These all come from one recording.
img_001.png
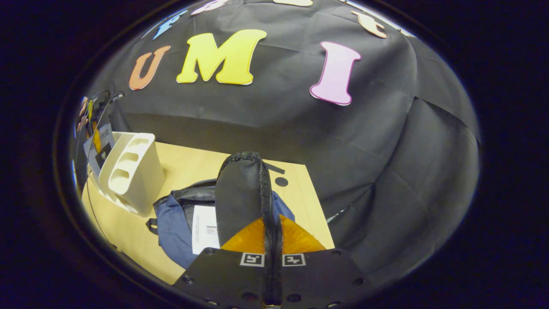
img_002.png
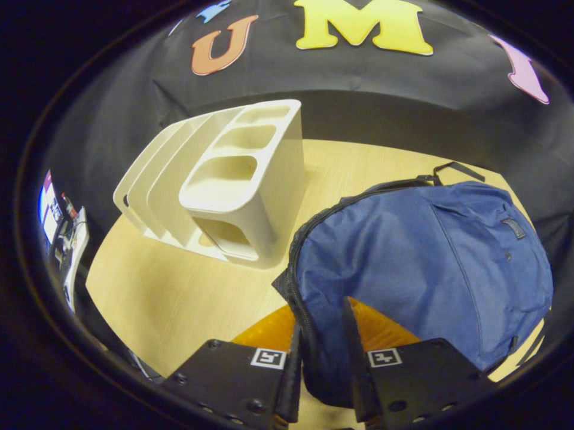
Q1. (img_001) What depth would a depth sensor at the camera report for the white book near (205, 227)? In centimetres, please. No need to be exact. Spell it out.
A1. Thirty-one centimetres

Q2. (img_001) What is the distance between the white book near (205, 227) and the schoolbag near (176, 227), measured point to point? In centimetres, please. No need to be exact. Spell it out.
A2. Nine centimetres

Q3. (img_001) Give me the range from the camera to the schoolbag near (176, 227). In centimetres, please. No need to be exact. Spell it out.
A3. Twenty-seven centimetres

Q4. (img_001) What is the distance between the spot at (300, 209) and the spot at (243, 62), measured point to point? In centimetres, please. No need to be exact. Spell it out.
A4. Sixty-three centimetres

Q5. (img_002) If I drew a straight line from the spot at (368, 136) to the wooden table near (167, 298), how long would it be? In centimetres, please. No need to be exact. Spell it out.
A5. Sixty-nine centimetres

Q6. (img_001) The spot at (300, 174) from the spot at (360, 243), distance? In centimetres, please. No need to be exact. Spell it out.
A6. Sixty-one centimetres

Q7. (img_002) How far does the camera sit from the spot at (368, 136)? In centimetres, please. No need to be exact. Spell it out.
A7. Fifty-two centimetres

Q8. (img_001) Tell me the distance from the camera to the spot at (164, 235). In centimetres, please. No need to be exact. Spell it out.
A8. Twenty-four centimetres

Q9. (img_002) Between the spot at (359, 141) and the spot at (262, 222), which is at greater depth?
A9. The spot at (359, 141)

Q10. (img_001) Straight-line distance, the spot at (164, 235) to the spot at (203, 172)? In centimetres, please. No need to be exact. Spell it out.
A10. Thirty-four centimetres

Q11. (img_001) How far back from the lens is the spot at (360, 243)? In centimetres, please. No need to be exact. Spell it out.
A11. Fifty-eight centimetres

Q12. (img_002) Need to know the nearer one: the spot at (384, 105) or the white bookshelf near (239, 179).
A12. The white bookshelf near (239, 179)

